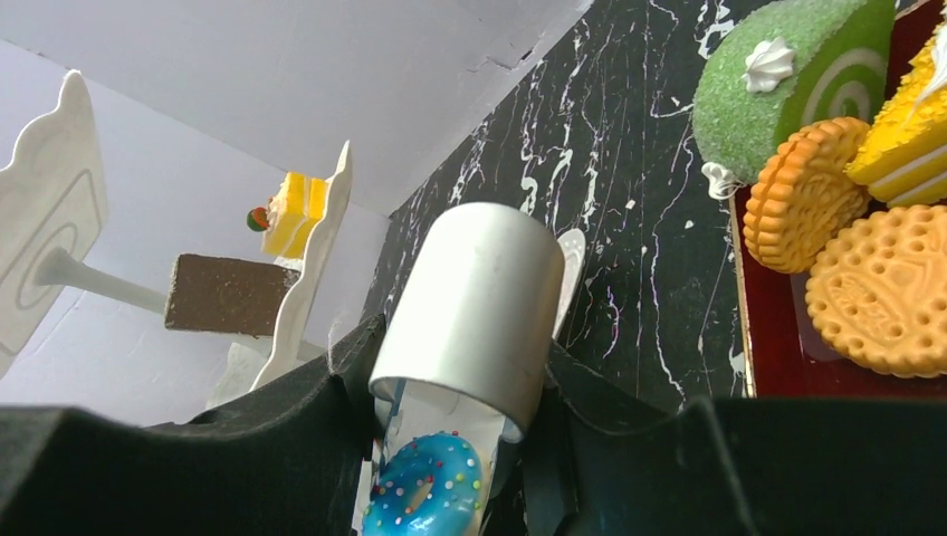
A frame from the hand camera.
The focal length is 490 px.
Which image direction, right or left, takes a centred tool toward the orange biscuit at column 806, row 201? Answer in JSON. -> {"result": "right"}
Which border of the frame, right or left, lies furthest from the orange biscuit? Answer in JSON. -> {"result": "left"}
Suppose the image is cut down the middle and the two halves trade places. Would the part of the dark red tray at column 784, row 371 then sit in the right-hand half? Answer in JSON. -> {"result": "no"}
